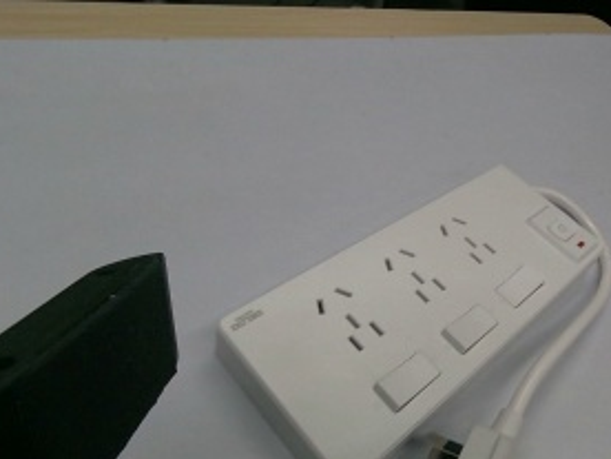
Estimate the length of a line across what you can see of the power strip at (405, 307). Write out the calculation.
Actual span ≈ 8.5 cm
Edges: (349, 248), (471, 377)
Span in the image = √((471 − 349)² + (377 − 248)²) = 178 px
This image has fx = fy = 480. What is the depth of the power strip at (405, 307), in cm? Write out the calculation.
Distance = focal length × actual span ÷ span in the image = 480 × 8.5 ÷ 178 = 22.9 cm
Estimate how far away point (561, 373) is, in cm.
25.3
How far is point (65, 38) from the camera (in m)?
0.329
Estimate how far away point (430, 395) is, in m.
0.202
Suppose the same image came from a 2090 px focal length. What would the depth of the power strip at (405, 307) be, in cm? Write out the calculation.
Distance = focal length × actual span ÷ span in the image = 2090 × 8.5 ÷ 178 = 99.8 cm
